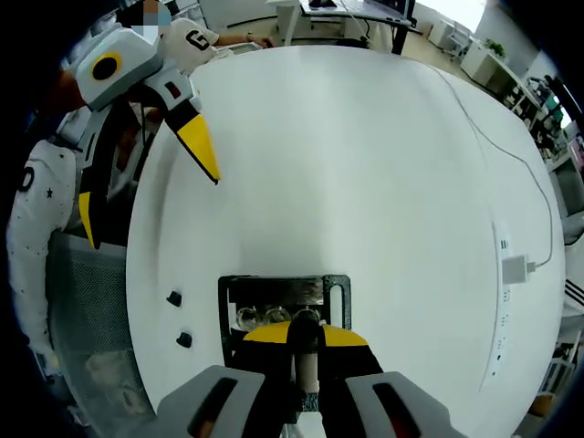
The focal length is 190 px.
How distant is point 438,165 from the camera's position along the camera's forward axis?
213mm

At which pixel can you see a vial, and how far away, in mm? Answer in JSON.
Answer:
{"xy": [274, 317], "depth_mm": 137}

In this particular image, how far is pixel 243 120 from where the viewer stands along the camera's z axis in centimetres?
24.2

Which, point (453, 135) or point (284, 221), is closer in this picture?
point (284, 221)

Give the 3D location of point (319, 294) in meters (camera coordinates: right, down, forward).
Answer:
(0.015, 0.049, 0.146)

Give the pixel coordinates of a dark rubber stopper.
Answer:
(306,334)

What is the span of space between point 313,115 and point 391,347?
310 mm

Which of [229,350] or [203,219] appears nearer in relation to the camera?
[229,350]

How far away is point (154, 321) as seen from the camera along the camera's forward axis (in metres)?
0.185

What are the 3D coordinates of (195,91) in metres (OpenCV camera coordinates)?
(-0.077, -0.102, 0.098)

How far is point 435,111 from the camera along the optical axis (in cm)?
23.8

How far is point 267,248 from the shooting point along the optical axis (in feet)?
0.655

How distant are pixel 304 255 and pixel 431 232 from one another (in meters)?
0.154

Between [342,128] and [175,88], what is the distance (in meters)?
0.206

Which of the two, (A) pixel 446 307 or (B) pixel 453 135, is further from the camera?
(B) pixel 453 135

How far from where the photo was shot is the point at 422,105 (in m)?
0.241

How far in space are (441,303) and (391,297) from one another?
7.3 cm

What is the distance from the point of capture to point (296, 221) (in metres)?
0.205

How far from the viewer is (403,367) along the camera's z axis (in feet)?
0.529
